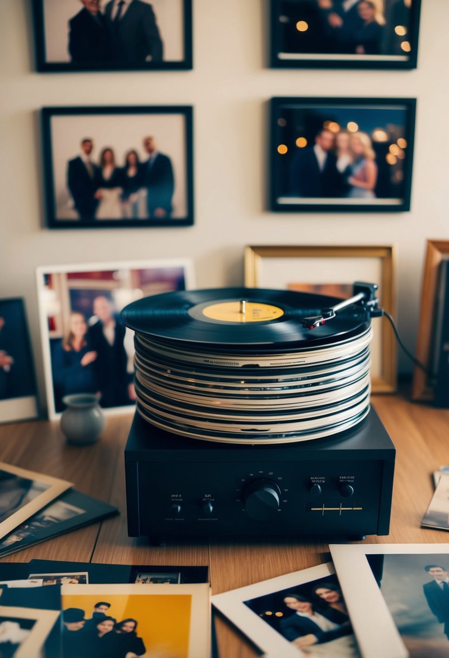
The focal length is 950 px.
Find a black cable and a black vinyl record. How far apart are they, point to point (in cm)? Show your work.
Black cable: at (406, 350), depth ≈ 136.2 cm
Black vinyl record: at (243, 319), depth ≈ 110.3 cm
Gap in the image plane ≈ 24.1 cm
Depth gap = 136.2 - 110.3 = 25.9 cm
Distance = √(gap in the image plane² + depth gap²) = √(24.1² + 25.9²) = 35.4 cm
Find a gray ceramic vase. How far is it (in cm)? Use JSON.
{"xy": [82, 418], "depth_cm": 126.2}
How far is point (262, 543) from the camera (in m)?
1.072
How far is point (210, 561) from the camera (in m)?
1.045
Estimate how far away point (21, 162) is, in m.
1.358
